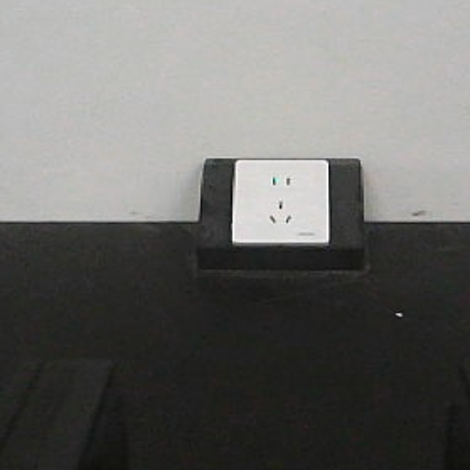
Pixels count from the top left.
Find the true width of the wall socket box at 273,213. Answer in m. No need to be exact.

My estimate is 0.14m.

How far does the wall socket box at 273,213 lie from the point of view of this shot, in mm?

I'd estimate 735mm.

